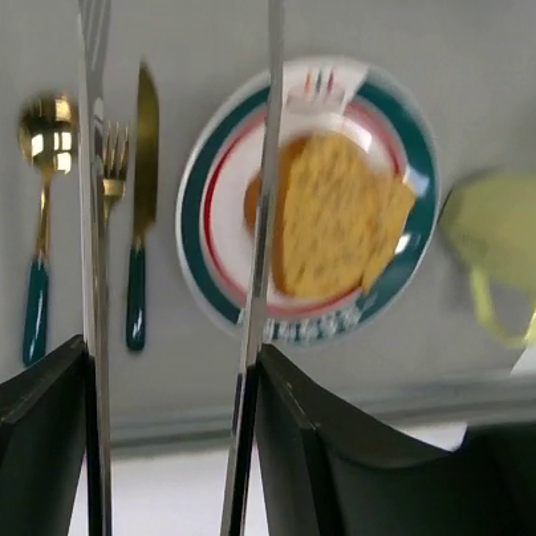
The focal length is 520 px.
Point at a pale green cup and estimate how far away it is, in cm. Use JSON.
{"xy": [535, 234], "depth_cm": 31.9}
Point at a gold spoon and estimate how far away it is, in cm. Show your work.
Pixel: (49, 117)
Opposite edges: (47, 94), (47, 333)
Span in the image = 333 - 94 = 239 px
Real span ≈ 15.5 cm
Distance from the camera = focal length * real span / span in the image = 520 * 15.5 / 239 = 33.7 cm
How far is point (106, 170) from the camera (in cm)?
33.5
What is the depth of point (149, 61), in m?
0.32
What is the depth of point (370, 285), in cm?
39.4
